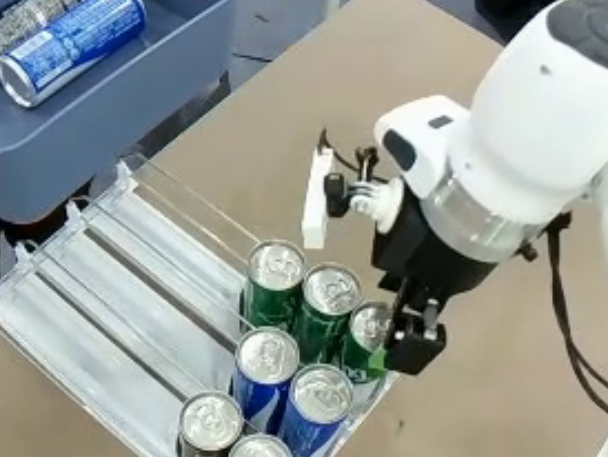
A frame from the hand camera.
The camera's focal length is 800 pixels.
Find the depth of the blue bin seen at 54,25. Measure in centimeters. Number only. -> 64.3
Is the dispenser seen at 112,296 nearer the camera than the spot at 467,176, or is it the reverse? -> spot at 467,176
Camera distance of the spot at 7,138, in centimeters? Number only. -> 63.7
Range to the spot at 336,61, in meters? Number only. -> 1.049
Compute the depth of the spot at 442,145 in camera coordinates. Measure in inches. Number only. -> 20.2
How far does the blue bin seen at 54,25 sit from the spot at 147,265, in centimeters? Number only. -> 28.6
